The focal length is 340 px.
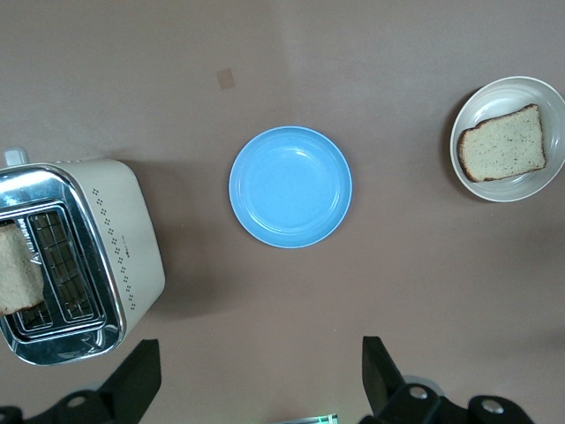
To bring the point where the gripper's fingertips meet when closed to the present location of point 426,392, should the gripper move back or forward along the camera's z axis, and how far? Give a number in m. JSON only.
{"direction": "back", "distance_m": 0.061}

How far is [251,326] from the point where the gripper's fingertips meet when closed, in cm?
48.5

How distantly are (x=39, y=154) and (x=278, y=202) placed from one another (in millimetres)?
400

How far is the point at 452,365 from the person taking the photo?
652mm

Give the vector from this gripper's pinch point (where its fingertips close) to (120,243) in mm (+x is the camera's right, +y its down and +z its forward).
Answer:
(-207, -26, 286)

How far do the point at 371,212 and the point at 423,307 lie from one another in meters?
0.208

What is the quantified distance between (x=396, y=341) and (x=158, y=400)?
1.536ft

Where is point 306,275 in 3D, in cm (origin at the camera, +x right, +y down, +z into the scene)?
(3.8, 10.6, 60.8)

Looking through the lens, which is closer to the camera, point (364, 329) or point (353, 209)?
point (353, 209)

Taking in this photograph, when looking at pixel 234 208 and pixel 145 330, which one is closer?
pixel 234 208

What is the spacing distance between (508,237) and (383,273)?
231mm

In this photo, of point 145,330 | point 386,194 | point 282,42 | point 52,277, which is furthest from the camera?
point 145,330

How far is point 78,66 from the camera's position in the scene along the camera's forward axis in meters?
0.530

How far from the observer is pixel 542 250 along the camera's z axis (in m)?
0.611

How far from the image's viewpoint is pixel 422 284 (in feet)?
2.027

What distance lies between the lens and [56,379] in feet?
2.084

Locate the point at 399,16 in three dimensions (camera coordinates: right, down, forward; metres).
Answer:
(0.178, -0.311, 0.529)

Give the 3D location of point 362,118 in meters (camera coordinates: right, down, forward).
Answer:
(0.126, -0.158, 0.558)

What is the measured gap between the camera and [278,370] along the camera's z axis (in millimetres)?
645

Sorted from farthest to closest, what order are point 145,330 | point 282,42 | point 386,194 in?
point 145,330
point 386,194
point 282,42

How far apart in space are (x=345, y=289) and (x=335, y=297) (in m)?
0.023

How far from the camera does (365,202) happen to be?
58.6cm

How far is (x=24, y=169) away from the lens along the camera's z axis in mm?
385

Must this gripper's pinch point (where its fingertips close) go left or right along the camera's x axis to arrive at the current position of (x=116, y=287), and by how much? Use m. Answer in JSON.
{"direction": "left", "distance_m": 0.200}

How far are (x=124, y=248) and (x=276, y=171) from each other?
257 millimetres

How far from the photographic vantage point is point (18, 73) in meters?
0.530

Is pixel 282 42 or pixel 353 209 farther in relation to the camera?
pixel 353 209
